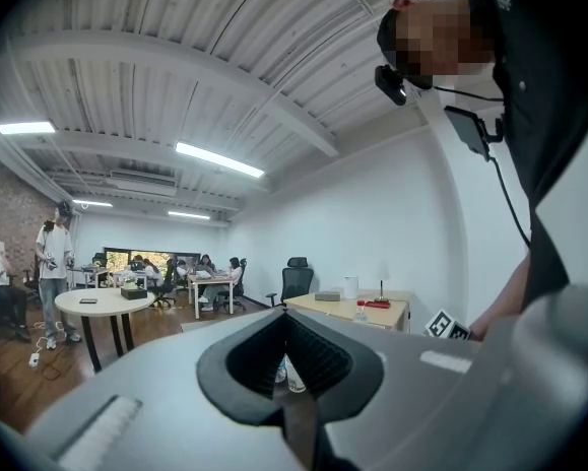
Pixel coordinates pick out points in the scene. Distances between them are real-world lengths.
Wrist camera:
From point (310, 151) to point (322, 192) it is 0.78 m.
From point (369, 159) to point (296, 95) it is 1.20 m.
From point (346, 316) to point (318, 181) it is 2.03 m.
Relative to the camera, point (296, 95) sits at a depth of 1.38 m.
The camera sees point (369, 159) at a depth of 1.82 m.
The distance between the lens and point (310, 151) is 2.43 m.
